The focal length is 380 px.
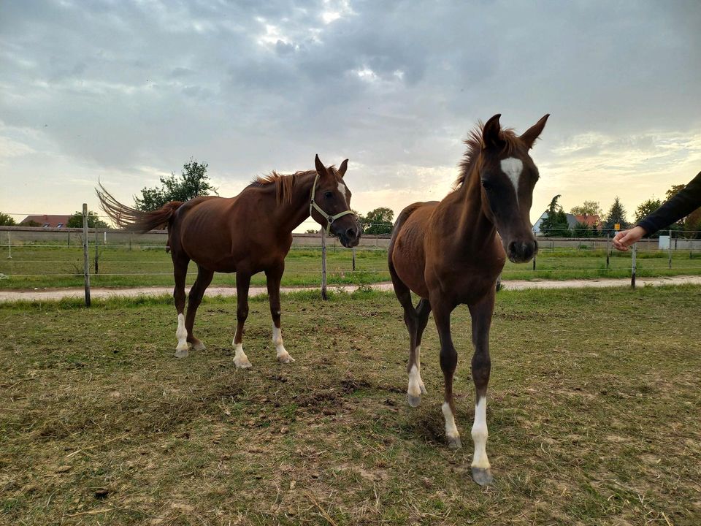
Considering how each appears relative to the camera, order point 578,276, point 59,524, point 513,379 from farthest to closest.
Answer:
point 578,276, point 513,379, point 59,524

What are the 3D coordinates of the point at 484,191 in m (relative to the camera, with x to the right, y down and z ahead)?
(0.84, -0.45, 2.37)

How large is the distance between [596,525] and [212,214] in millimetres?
4845

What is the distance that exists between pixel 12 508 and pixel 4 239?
30866mm

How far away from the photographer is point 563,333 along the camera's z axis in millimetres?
6121

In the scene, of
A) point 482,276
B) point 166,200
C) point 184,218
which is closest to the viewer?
point 482,276

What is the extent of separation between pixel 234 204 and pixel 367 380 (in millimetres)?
2746

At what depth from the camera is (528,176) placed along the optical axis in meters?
2.22

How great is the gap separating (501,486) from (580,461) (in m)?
0.70

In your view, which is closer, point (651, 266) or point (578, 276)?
point (578, 276)

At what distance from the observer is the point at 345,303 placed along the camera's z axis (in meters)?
8.86

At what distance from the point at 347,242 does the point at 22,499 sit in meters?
3.13

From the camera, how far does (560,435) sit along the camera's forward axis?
2.93m

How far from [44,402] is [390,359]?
140 inches

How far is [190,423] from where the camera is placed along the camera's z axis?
308cm

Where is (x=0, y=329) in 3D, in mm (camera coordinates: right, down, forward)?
(-5441, 1038, 5863)

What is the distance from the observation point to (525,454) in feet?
8.81

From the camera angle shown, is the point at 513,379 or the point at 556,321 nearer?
the point at 513,379

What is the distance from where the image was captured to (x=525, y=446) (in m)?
2.79

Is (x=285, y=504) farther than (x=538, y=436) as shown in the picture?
No

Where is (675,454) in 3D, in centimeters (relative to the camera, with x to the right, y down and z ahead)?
(228, 135, 265)

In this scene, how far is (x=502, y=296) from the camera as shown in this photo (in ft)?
32.3

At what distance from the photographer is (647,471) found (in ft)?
8.09
